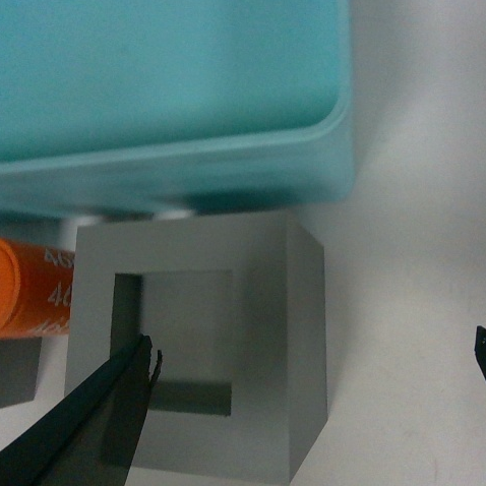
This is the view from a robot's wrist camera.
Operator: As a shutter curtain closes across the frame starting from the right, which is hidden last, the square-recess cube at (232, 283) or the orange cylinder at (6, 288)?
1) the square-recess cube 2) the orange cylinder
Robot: 2
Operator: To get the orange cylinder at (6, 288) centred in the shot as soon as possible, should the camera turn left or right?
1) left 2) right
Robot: 1
